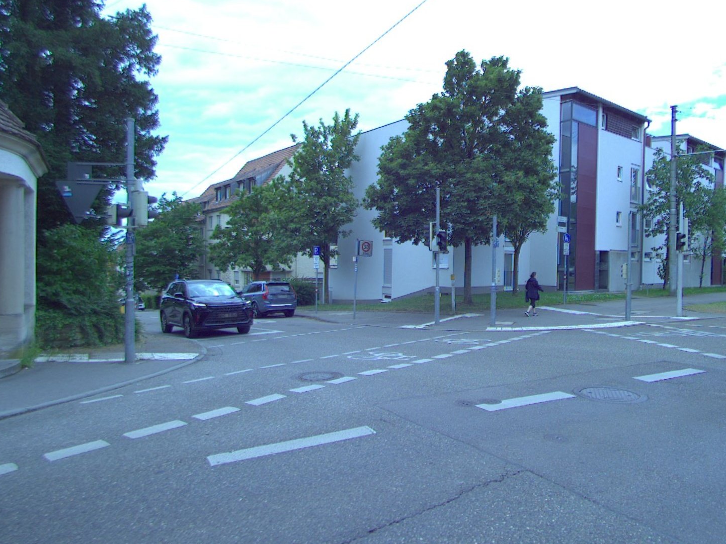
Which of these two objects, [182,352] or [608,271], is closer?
[182,352]

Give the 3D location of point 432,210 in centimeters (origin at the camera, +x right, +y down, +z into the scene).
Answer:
(269, -223, 1870)

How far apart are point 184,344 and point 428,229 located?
8.40 metres

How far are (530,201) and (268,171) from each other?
3437 cm

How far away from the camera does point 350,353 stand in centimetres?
924

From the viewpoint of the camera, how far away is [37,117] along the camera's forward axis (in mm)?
11592

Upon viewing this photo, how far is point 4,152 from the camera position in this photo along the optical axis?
7539 mm

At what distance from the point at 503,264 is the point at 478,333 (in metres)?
19.3

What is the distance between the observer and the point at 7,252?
8.07 metres

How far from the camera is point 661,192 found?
2899 centimetres

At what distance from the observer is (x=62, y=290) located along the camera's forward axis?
10.7 metres

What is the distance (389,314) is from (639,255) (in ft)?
77.3

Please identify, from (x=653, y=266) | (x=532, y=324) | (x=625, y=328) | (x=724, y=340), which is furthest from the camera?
(x=653, y=266)

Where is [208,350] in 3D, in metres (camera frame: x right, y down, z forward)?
(-3.14, 1.54, 10.39)

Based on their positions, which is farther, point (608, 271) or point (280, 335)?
point (608, 271)

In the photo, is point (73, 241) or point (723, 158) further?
point (723, 158)

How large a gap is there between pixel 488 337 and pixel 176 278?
46174mm

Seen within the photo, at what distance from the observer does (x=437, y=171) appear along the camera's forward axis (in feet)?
60.9

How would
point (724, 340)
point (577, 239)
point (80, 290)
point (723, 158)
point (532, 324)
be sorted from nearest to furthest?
point (724, 340) < point (80, 290) < point (532, 324) < point (577, 239) < point (723, 158)

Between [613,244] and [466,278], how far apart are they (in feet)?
47.0

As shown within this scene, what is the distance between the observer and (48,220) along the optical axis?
11.8 m

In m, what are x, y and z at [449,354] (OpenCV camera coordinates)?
(1.56, 1.42, 8.79)

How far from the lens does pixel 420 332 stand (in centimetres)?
1270
